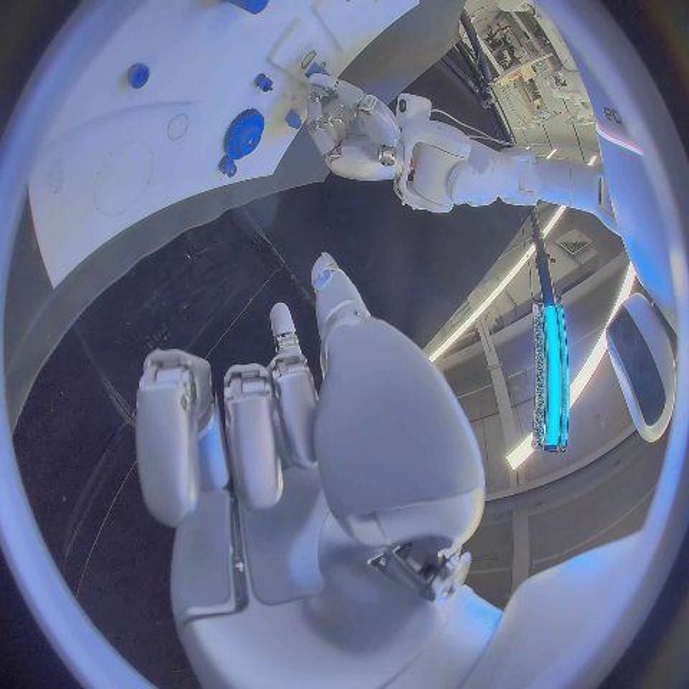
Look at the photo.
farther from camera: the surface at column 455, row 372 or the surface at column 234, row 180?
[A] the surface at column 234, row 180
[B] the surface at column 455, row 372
B
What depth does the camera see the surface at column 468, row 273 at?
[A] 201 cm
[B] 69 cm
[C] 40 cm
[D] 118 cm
D
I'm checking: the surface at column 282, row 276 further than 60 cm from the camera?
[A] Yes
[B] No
A
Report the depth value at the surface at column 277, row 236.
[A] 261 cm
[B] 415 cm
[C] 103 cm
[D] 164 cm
C
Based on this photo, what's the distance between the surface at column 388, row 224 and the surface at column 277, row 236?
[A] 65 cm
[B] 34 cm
A
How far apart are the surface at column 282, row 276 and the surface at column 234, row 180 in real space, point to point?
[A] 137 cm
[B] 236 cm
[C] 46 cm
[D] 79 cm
D
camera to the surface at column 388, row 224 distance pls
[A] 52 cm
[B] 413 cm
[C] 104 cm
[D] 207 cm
C
